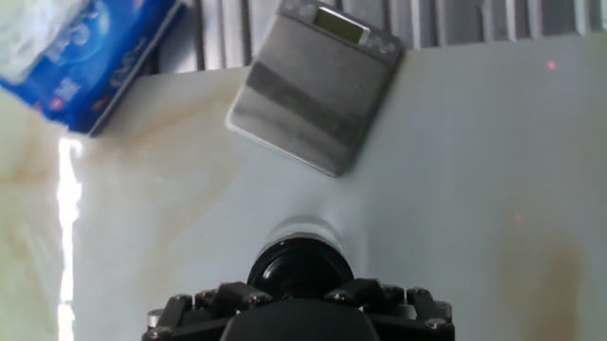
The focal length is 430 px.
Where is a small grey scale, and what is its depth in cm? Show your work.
Position in the image: (306, 103)
Edge pixels: (257, 57), (374, 111)
Apparent span = sqrt((374 - 257)^2 + (111 - 57)^2) = 129 px
Real span: about 10.4 cm
Depth = focal length * real span / apparent span = 430 * 10.4 / 129 = 34.7 cm
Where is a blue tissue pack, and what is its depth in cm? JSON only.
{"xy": [82, 75], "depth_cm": 31.8}
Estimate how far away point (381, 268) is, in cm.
35.7
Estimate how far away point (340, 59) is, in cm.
34.5
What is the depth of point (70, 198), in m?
0.360
